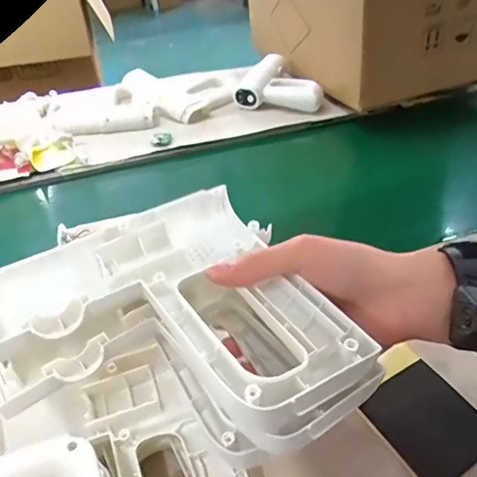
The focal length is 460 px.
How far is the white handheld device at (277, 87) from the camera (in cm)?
99.8
